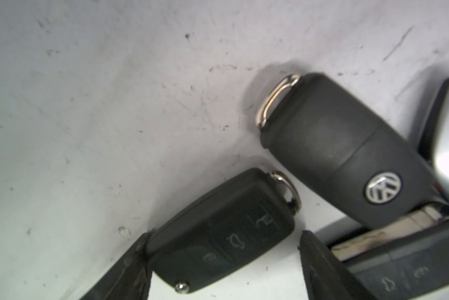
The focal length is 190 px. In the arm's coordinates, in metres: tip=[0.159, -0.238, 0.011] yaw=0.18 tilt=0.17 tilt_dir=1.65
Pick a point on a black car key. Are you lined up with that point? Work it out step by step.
Black car key: at (238, 220)
Where the gripper would land: (219, 237)
Gap right in the image ≈ 0.007 m
Gap up in the image ≈ 0.024 m
Image right, in the arm's axes = (cos(yaw), sin(yaw)) = (cos(0.18), sin(0.18)) = (0.984, 0.179)
Image up, in the arm's axes = (-sin(yaw), cos(yaw)) = (-0.179, 0.984)
Move = gap right · image right + gap up · image up = 0.007 · (0.984, 0.179) + 0.024 · (-0.179, 0.984) = (0.003, 0.025) m
Target = tip + move = (0.159, -0.238) + (0.003, 0.025) = (0.162, -0.213) m
Length of the move = √(0.003² + 0.025²) = 0.025 m
Lined up (within 0.02 m)? 0.025 ≥ 0.02, so no
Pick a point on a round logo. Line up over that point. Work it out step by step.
Round logo: at (384, 186)
Where the gripper would land: (219, 237)
Gap right in the image ≈ 0.059 m
Gap up in the image ≈ 0.038 m
Image right, in the arm's axes = (cos(yaw), sin(yaw)) = (cos(0.18), sin(0.18)) = (0.984, 0.179)
Image up, in the arm's axes = (-sin(yaw), cos(yaw)) = (-0.179, 0.984)
Move = gap right · image right + gap up · image up = 0.059 · (0.984, 0.179) + 0.038 · (-0.179, 0.984) = (0.051, 0.048) m
Target = tip + move = (0.159, -0.238) + (0.051, 0.048) = (0.210, -0.190) m
Length of the move = √(0.051² + 0.048²) = 0.070 m
Lined up before moving (within 0.02 m)? 0.070 ≥ 0.02, so no
